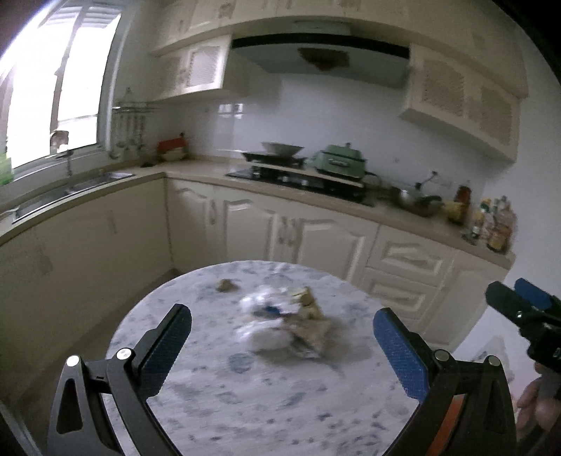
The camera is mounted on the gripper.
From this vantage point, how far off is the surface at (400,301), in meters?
Roughly 1.040 m.
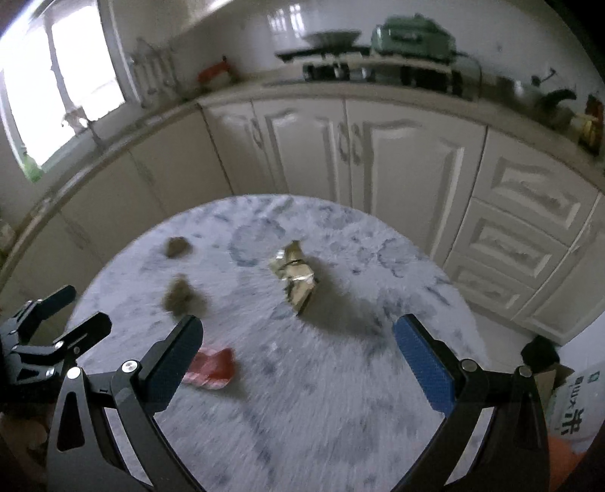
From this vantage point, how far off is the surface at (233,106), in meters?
Roughly 0.843 m.
